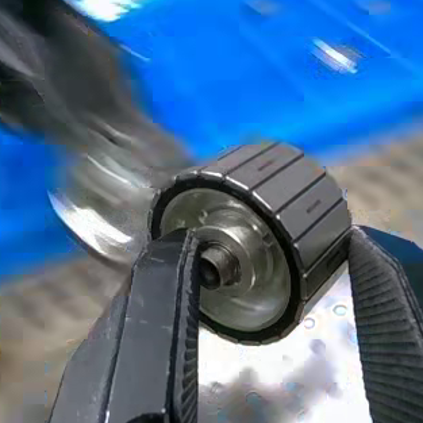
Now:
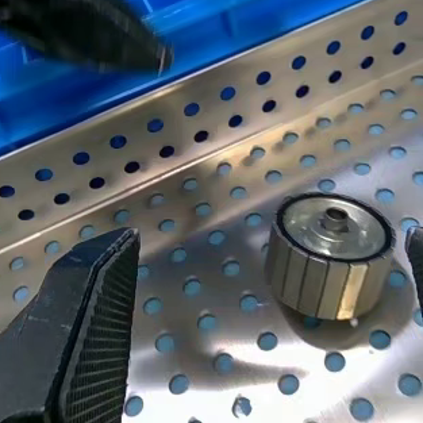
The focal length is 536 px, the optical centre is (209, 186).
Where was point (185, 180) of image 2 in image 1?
hidden
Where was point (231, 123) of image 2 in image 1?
hidden
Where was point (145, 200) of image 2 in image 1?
hidden
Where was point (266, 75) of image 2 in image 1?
hidden
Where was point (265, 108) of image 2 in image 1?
hidden
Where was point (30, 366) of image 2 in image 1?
on the gripper
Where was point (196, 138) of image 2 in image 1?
hidden
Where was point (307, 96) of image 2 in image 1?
hidden
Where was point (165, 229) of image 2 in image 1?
hidden
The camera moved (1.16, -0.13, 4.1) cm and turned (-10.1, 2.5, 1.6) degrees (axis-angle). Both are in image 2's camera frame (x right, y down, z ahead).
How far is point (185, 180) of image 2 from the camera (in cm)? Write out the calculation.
In image 1: hidden, so can't triangulate
Depth by eye ~ 21.8 cm
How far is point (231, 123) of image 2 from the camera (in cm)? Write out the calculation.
In image 1: hidden, so can't triangulate
Depth by eye ~ 22.0 cm
